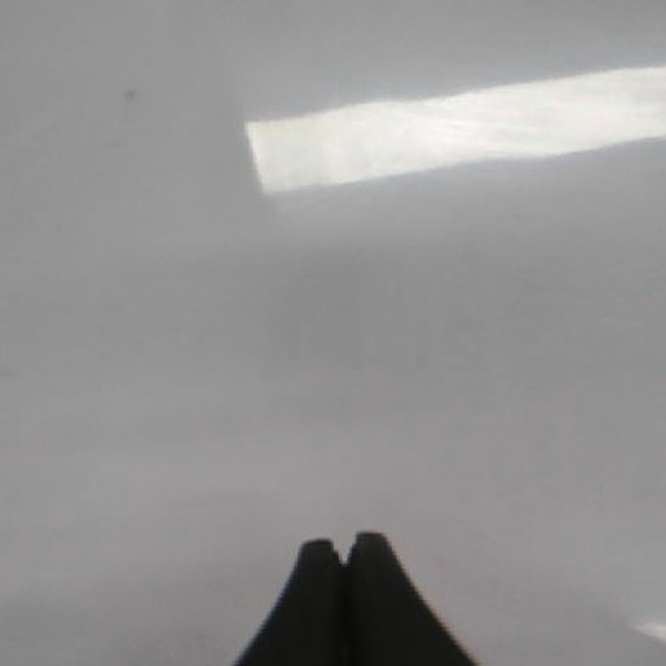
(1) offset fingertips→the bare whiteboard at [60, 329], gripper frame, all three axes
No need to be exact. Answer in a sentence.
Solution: It needs 0.06 m left, 0.02 m up and 0.08 m forward.
